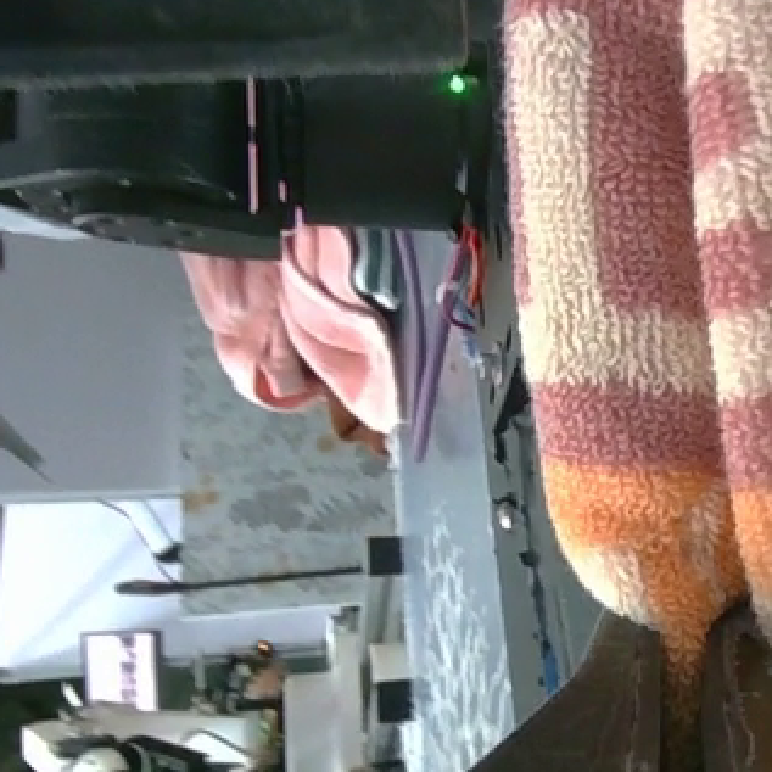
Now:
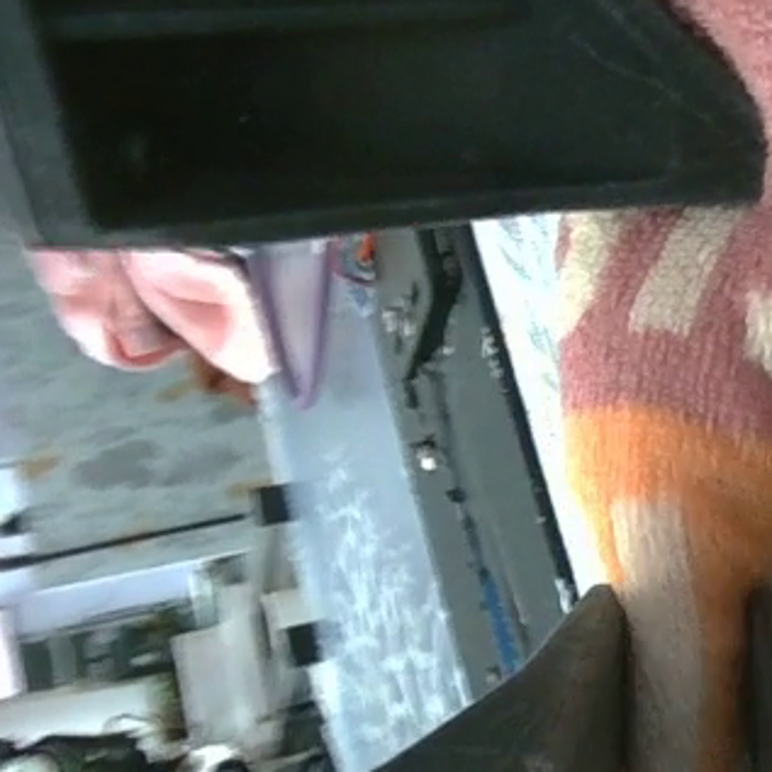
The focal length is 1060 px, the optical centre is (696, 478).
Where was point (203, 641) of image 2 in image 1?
[312, 685]
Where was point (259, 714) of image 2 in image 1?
[353, 766]
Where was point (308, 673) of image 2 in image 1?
[398, 730]
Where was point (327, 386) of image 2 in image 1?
[434, 437]
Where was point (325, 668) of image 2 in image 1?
[414, 728]
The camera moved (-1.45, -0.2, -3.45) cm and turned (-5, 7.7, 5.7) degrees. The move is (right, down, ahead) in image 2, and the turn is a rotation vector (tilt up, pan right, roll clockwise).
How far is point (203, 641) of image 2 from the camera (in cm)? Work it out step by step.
In image 1: (312, 685)
Lens distortion: small
Without the rotation = (312, 685) rotated by (5, -7.7, -5.7) degrees = (169, 645)
Disparity in x = 169 − 203 = -34 px
Pixels from centre = 169 − 696 = -527 px
Depth = (focal length × move right − pixels from centre × move ahead) ÷ disparity = (1060 × (-1.45) − (-527) × (-3.45)) ÷ (-34) = (-1537 − 1818.15) ÷ (-34) = -3355.15 ÷ (-34) = 98.7 cm
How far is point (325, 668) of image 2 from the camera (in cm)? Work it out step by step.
In image 1: (414, 728)
Lens distortion: small
Without the rotation = (414, 728) rotated by (5, -7.7, -5.7) degrees = (285, 675)
Disparity in x = 285 − 325 = -40 px
Pixels from centre = 285 − 696 = -411 px
Depth = (focal length × move right − pixels from centre × move ahead) ÷ disparity = (1060 × (-1.45) − (-411) × (-3.45)) ÷ (-40) = (-1537 − 1417.95) ÷ (-40) = -2954.95 ÷ (-40) = 73.9 cm
